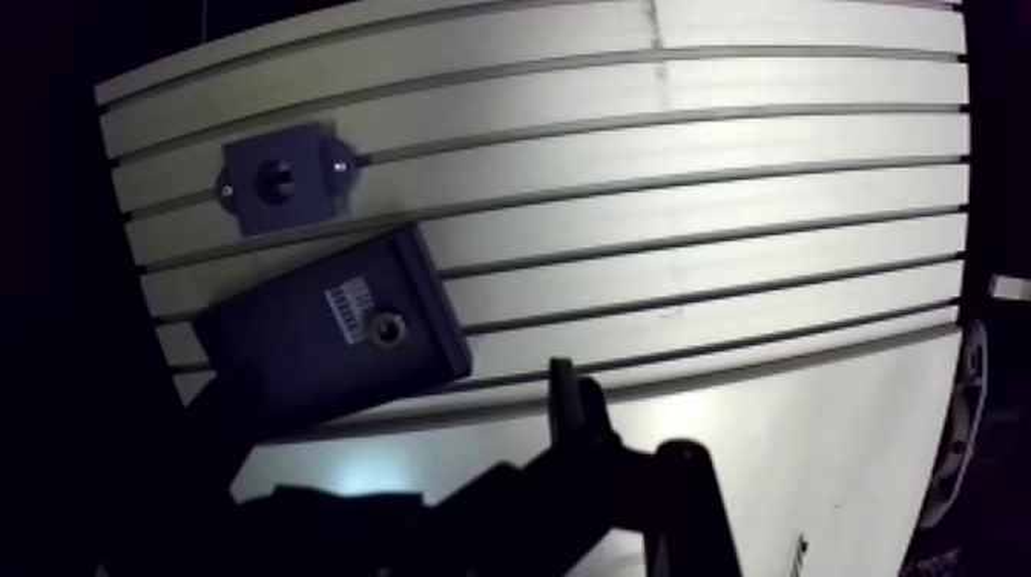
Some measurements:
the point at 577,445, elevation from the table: 34.4cm
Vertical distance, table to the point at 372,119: 0.0cm
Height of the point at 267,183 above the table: 1.5cm
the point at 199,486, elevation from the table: 36.3cm
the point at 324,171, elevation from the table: 2.0cm
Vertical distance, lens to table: 44.6cm
